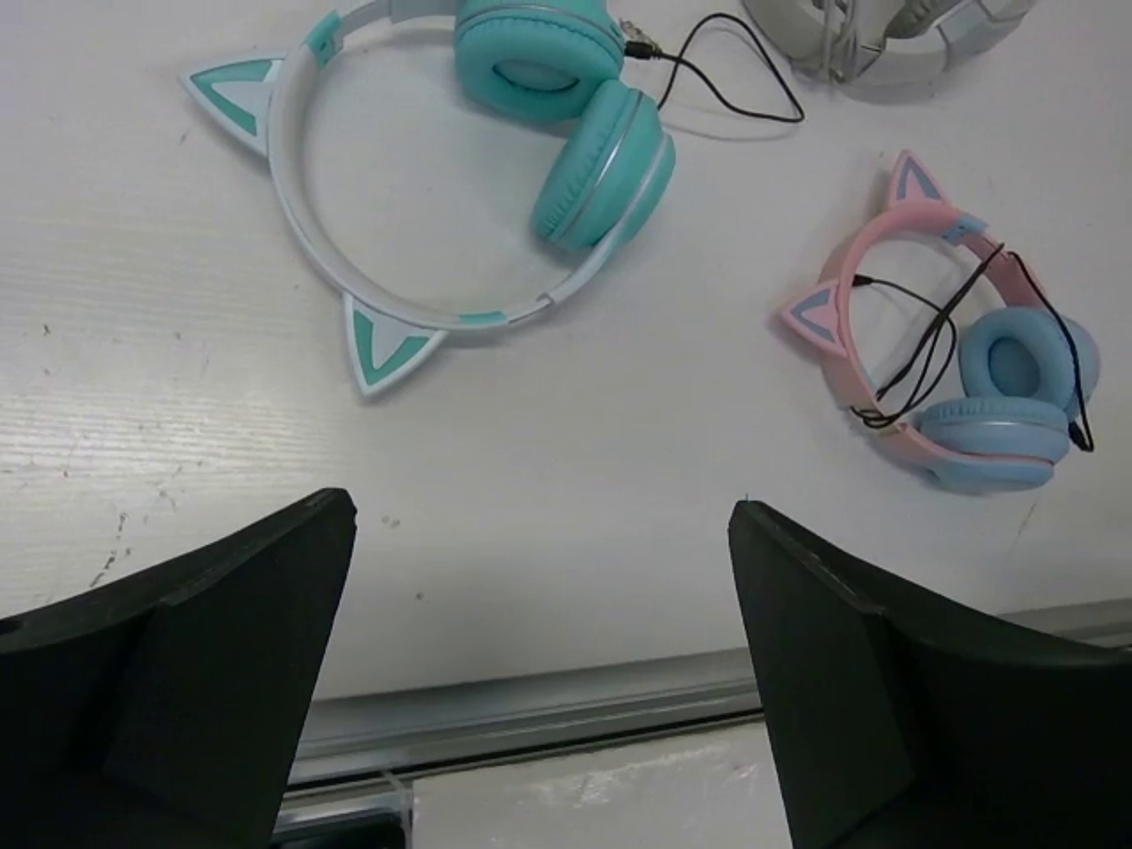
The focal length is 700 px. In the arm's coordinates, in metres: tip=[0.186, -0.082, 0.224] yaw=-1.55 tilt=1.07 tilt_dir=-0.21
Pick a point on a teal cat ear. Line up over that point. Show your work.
Teal cat ear: pixel (234, 89)
Going straight down, the gripper lands at: (386, 519)
Error right in the picture ≈ -0.083 m
Error up in the picture ≈ 0.199 m
Picture right, in the arm's axes = (cos(yaw), sin(yaw)) = (cos(-1.55), sin(-1.55)) = (0.021, -1.000)
Picture up, in the arm's axes = (-sin(yaw), cos(yaw)) = (1.000, 0.021)
Move = error right × picture right + error up × picture up = -0.083 × (0.021, -1.000) + 0.199 × (1.000, 0.021) = (0.197, 0.087) m
Target = tip + move = (0.186, -0.082) + (0.197, 0.087) = (0.383, 0.005) m
Distance to move = √(0.197² + 0.087²) = 0.215 m
Lined up before moving (within 0.02 m)? 0.215 ≥ 0.02, so no
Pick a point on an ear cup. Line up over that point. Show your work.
Ear cup: pixel (533, 61)
Going straight down, the gripper lands at: (386, 519)
Error right in the picture ≈ 0.053 m
Error up in the picture ≈ 0.229 m
Picture right, in the arm's axes = (cos(yaw), sin(yaw)) = (cos(-1.55), sin(-1.55)) = (0.021, -1.000)
Picture up, in the arm's axes = (-sin(yaw), cos(yaw)) = (1.000, 0.021)
Move = error right × picture right + error up × picture up = 0.053 × (0.021, -1.000) + 0.229 × (1.000, 0.021) = (0.230, -0.048) m
Target = tip + move = (0.186, -0.082) + (0.230, -0.048) = (0.416, -0.130) m
Distance to move = √(0.230² + (-0.048)²) = 0.235 m
Lined up before moving (within 0.02 m)? 0.235 ≥ 0.02, so no
